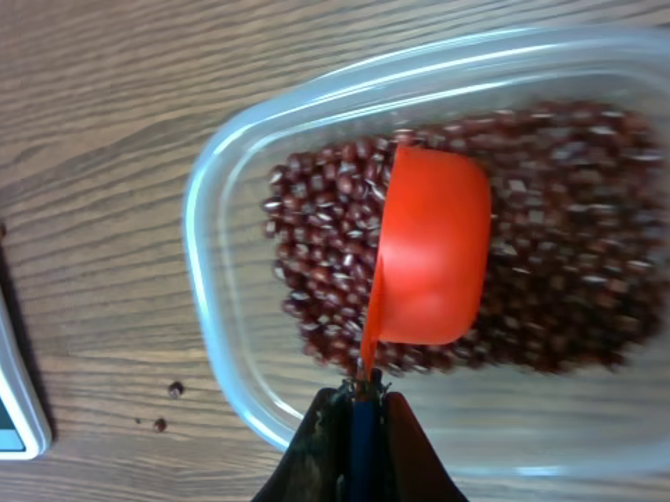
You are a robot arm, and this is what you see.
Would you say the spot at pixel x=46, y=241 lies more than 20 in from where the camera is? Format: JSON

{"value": false}

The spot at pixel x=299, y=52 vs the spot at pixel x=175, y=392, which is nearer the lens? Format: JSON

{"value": "spot at pixel x=299, y=52"}

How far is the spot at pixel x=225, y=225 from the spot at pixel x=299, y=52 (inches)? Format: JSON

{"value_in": 3.4}

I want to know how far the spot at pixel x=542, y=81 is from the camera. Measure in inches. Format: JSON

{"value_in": 6.5}

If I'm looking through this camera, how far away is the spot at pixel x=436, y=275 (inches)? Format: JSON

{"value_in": 4.6}

